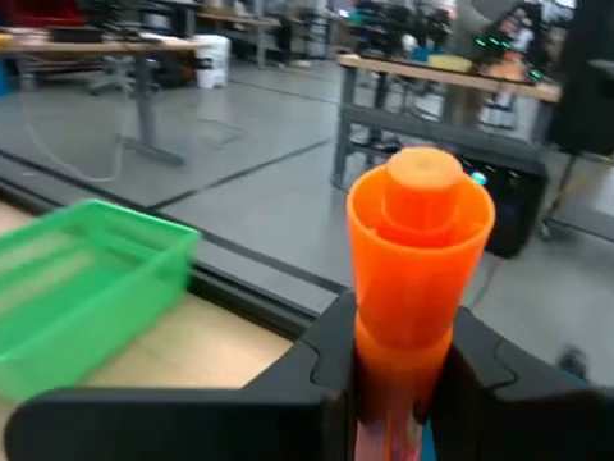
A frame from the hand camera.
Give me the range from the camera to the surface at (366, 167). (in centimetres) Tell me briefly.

The surface at (366, 167) sits 299.5 cm from the camera.

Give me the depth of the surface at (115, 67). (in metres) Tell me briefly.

The depth of the surface at (115, 67) is 4.527 m.

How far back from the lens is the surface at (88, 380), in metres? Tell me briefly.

Measured from the camera, the surface at (88, 380) is 0.266 m away.

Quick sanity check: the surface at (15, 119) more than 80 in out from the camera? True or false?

true

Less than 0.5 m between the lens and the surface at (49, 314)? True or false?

true

